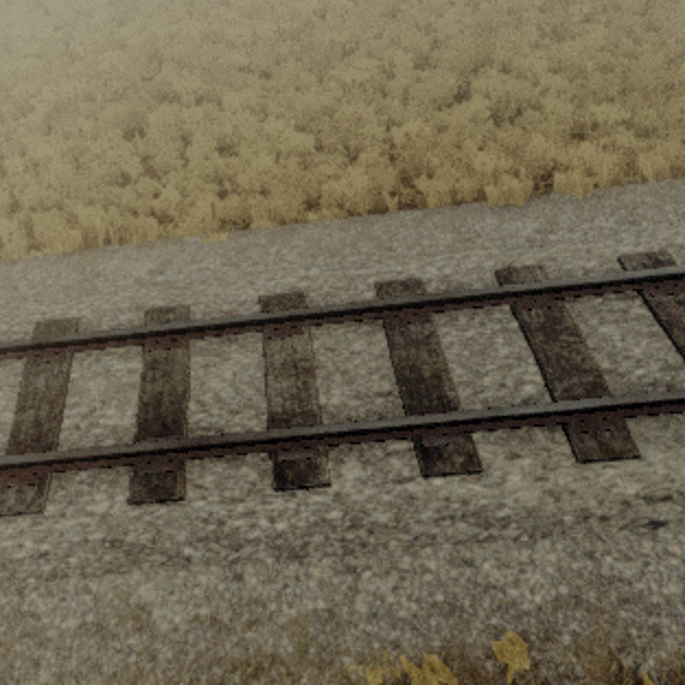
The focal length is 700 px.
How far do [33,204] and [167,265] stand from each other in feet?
9.97

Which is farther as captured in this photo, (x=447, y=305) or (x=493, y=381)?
(x=447, y=305)

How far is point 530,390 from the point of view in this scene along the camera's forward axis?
7.55m

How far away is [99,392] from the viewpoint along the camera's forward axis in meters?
7.59

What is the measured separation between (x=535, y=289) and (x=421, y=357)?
59.8 inches

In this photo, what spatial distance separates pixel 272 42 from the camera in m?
13.6

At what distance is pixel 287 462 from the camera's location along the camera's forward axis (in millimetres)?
6989

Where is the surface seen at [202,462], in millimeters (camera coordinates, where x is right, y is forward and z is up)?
(-1417, 7046, -1157)

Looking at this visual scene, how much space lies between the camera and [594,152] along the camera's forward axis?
10139 mm

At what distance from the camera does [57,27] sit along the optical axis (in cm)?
1511

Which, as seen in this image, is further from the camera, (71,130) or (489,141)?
(71,130)

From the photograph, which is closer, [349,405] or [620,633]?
[620,633]

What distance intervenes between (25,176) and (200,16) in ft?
20.6

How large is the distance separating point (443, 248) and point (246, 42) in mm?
7477

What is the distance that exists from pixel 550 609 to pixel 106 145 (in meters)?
9.39

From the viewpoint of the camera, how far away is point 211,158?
1066 cm

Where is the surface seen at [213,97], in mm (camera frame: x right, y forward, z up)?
(-2441, 12567, 4660)

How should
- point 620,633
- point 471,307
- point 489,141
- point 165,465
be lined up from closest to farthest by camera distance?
1. point 620,633
2. point 165,465
3. point 471,307
4. point 489,141

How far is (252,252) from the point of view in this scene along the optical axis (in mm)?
9161

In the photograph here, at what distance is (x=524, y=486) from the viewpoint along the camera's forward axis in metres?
6.91

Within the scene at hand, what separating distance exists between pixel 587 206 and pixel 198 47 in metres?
8.12

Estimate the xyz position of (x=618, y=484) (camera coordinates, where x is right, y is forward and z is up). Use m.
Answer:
(2.36, 6.94, -1.18)

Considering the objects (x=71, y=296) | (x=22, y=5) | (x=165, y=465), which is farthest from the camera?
(x=22, y=5)
